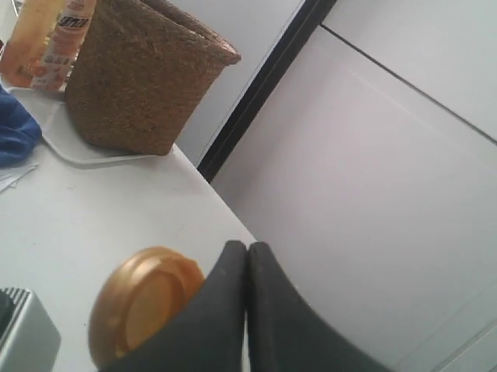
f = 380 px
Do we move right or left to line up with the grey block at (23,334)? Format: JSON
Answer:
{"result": "left"}
